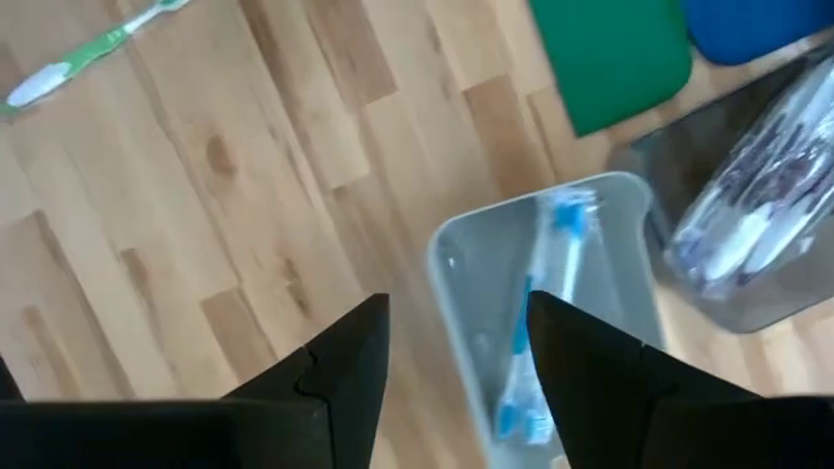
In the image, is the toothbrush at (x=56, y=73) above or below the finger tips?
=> above
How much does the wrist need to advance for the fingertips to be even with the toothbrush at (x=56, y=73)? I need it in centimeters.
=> about 25.7cm
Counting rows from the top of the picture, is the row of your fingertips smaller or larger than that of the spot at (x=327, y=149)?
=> larger
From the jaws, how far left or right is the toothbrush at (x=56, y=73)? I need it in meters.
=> left 0.303m
